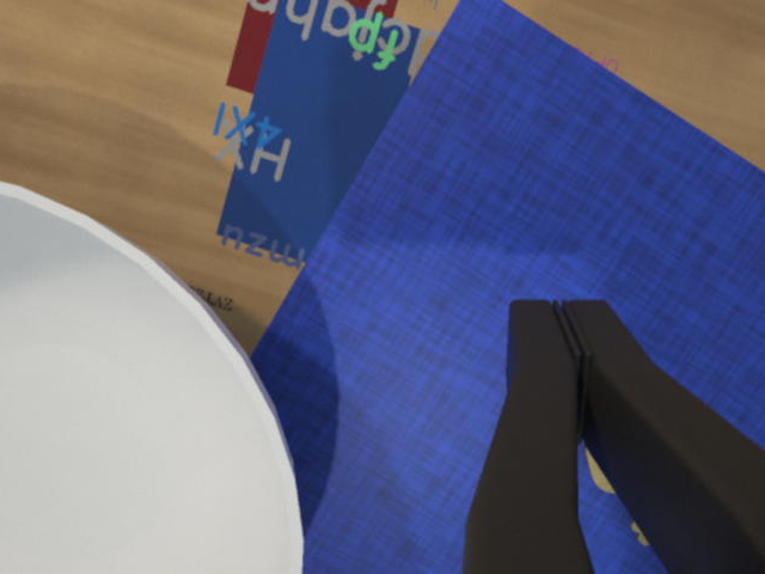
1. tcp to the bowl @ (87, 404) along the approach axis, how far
Estimated 0.050 meters.
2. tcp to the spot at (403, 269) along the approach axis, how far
Estimated 0.065 meters.
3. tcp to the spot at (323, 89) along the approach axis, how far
Estimated 0.081 meters.
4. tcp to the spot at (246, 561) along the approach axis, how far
Estimated 0.019 meters.
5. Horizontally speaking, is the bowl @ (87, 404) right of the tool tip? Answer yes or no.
no
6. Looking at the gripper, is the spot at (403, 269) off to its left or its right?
From what I can see, left.
